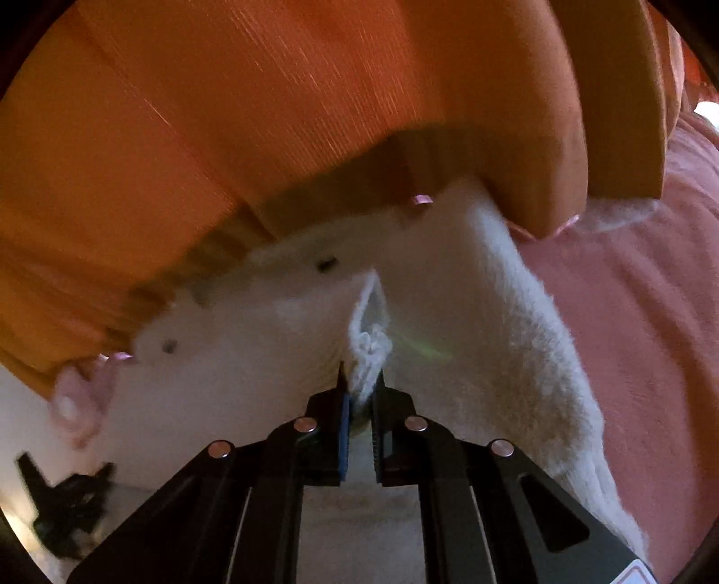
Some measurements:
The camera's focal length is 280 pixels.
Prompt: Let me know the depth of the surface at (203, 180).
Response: 0.188 m

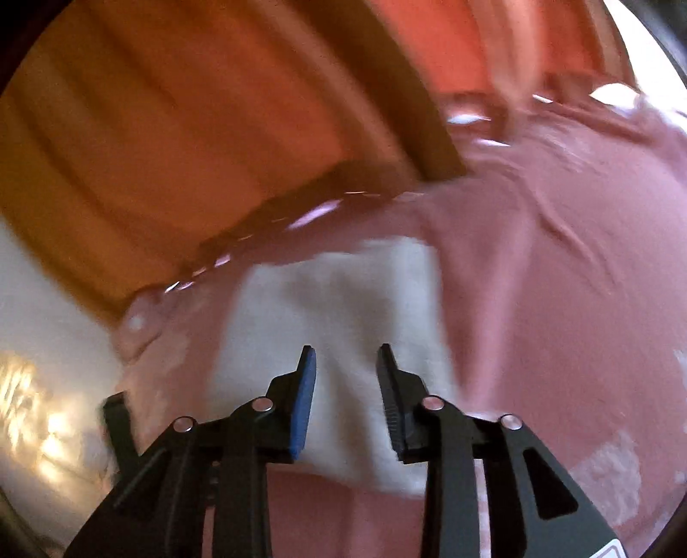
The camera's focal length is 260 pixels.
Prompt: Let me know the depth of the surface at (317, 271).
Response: 0.352 m

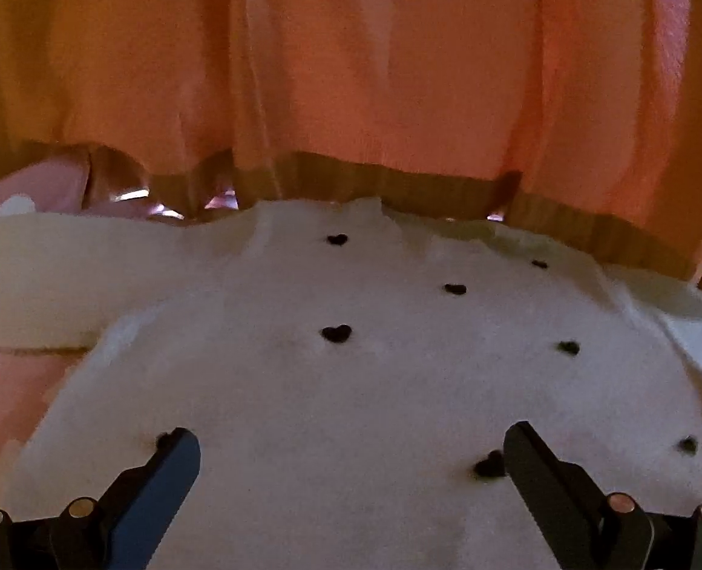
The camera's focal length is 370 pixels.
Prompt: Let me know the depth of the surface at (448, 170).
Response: 0.386 m

